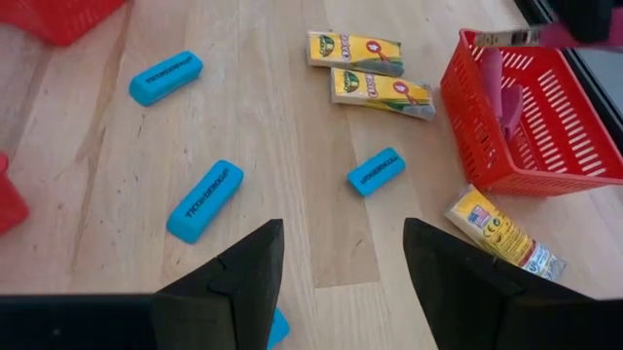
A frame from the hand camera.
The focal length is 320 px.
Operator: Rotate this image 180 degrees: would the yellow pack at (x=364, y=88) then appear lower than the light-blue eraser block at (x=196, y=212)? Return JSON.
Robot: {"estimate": "yes"}
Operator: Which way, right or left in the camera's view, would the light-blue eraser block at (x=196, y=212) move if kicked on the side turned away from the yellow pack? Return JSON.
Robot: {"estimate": "right"}
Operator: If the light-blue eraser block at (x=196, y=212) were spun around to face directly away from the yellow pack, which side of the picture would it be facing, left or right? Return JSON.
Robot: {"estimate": "left"}
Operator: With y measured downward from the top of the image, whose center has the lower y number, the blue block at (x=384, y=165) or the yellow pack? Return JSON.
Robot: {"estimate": "the yellow pack"}
